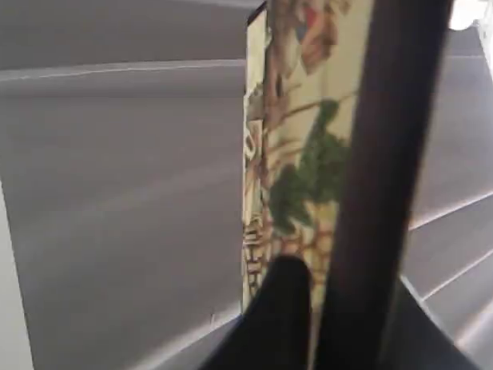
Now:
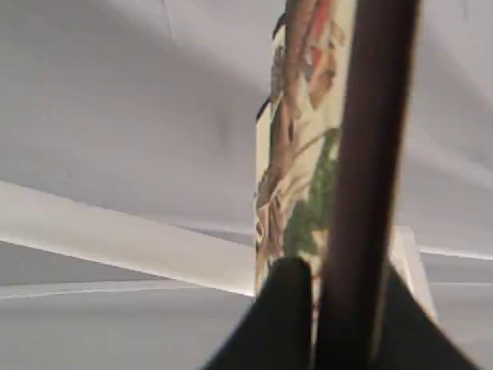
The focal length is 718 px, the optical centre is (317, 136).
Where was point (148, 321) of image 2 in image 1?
[186, 100]
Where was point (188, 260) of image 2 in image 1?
out of view
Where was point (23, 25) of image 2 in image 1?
out of view
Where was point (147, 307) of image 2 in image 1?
[184, 86]
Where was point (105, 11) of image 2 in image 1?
out of view
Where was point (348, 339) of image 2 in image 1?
on the gripper
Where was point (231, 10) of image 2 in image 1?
out of view
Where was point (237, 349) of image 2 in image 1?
on the gripper
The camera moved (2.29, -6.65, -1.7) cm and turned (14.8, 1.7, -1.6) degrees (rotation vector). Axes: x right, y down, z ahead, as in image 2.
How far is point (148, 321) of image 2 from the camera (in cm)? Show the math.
In image 1: (186, 100)
Lens distortion: small
With the camera's turn undone = (186, 100) rotated by (-14.8, -1.7, 1.6) degrees = (159, 284)
Parallax in y = 284 - 321 = -37 px
Pixels from centre = 284 - 136 = 148 px
Depth = (focal length × move down - pixels from centre × move ahead) / parallax = (718 × (-6.65) - 148 × (-1.7)) / (-37) = (-4774.7 - (-251.6)) / (-37) = -4523.1 / (-37) = 122.2 cm
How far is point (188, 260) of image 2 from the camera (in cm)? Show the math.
In image 1: out of view, so can't triangulate
Depth by eye ≈ 39.4 cm
